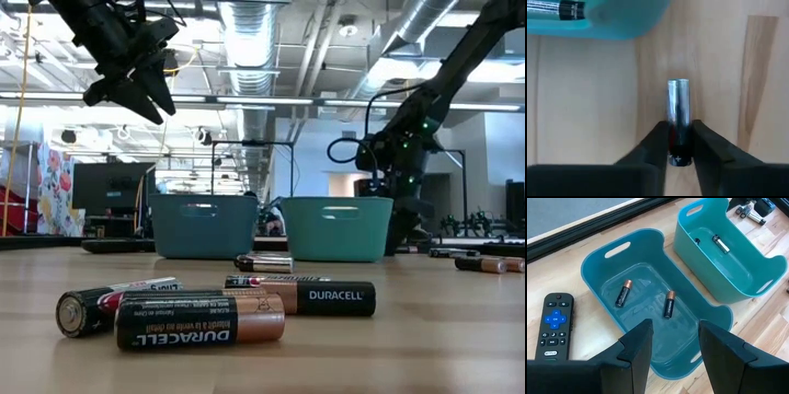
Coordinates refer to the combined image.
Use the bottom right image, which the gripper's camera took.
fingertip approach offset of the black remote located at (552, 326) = 122 millimetres
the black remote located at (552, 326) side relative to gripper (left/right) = Left
